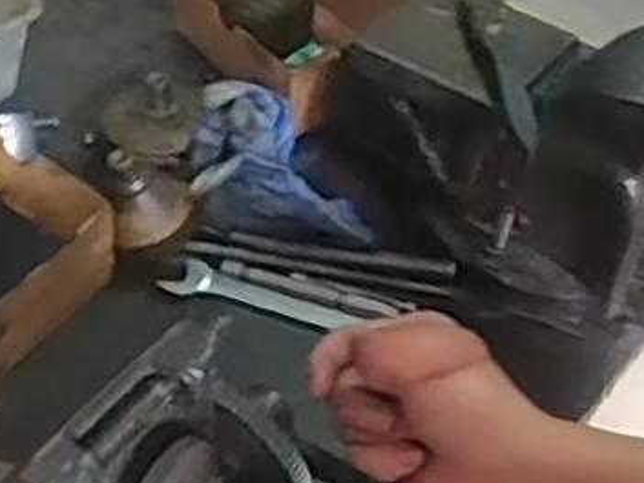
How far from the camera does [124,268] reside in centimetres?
68.1

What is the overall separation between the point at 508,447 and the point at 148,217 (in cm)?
28.5

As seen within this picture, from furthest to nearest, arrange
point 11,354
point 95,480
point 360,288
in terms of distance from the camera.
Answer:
point 360,288 → point 11,354 → point 95,480

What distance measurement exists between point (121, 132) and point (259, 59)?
0.105 meters

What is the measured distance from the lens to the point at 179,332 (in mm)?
421

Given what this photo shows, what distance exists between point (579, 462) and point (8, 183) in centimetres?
37.9

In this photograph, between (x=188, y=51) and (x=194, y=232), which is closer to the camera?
(x=194, y=232)

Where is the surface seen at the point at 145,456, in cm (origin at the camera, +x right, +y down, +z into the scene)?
(-6.5, 7.9, 42.3)

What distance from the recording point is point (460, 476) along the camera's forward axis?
48.7 centimetres

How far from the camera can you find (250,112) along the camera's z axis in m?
0.706

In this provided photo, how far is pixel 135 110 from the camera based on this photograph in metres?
0.761

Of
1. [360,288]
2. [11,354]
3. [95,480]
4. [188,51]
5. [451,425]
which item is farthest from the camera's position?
[188,51]

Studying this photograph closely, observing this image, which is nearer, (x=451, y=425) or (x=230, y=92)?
(x=451, y=425)

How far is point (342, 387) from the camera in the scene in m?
0.514

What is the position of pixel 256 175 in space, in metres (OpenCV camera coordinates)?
(-0.040, -0.039, 0.694)

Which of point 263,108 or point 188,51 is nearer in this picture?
point 263,108

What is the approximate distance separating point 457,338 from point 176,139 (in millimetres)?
301

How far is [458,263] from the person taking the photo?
2.272 ft

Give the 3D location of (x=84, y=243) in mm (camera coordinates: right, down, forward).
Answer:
(-130, 1, 628)

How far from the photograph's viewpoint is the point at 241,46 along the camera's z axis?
792 millimetres

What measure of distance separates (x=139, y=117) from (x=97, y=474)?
412 mm

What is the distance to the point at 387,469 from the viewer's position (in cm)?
50.4

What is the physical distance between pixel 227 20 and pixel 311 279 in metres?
0.234
